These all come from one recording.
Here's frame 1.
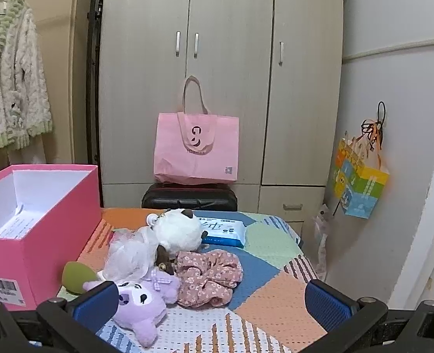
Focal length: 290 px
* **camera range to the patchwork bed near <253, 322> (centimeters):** 30.6
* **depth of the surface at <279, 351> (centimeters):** 26.5
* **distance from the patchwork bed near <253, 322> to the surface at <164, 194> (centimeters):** 79.9
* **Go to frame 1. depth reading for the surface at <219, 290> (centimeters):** 32.2
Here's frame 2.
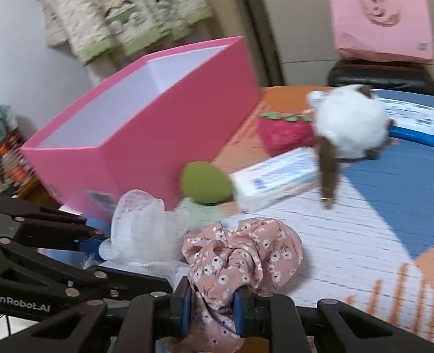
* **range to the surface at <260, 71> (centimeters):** 127.5
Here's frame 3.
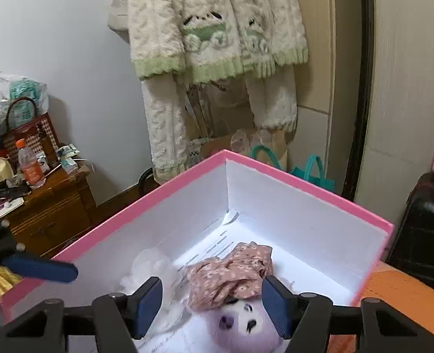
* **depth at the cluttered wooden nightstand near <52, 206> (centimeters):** 86.2
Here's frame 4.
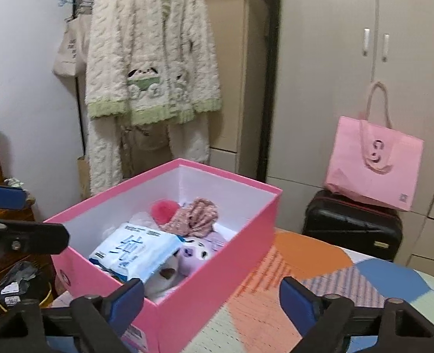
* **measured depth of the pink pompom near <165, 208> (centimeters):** 48.8
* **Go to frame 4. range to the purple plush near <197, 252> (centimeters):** 39.5
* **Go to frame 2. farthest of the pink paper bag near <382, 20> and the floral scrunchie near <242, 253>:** pink paper bag
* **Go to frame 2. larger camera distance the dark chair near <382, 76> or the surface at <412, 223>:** dark chair near <382, 76>
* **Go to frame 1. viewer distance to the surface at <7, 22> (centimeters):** 78.6
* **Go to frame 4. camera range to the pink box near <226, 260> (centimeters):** 31.3
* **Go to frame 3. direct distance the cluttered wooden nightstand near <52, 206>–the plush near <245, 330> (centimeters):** 86.6
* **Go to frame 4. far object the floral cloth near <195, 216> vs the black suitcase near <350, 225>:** black suitcase
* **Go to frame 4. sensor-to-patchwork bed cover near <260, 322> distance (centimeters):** 33.1
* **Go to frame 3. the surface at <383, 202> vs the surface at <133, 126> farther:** surface at <133, 126>
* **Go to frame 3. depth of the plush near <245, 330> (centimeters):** 22.4
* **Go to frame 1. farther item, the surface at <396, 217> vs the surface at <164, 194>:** surface at <164, 194>
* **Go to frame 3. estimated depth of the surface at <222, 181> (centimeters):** 35.4
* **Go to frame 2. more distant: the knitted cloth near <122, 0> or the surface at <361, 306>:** knitted cloth near <122, 0>
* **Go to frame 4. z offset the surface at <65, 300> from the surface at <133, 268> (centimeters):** 4.9
